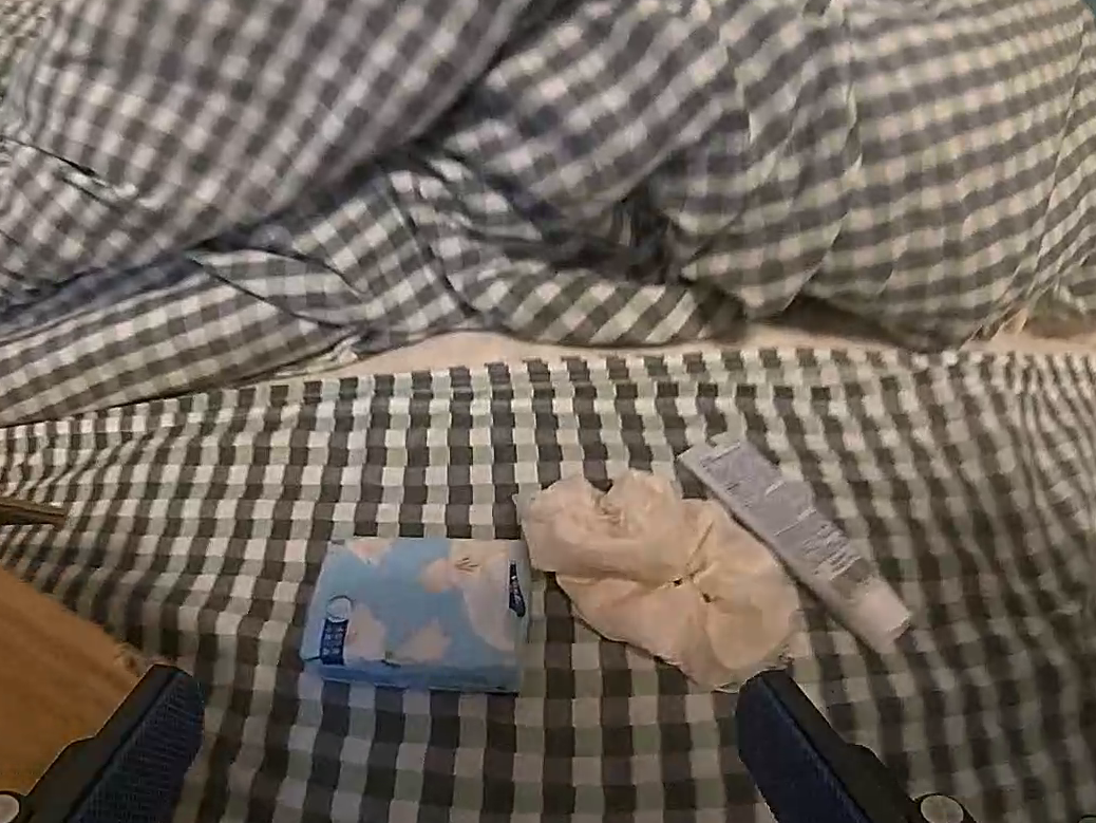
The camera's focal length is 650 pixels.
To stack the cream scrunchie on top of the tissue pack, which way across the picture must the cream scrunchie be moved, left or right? left
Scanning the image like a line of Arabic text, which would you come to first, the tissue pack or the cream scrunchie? the cream scrunchie
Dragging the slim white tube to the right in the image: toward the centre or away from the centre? away from the centre
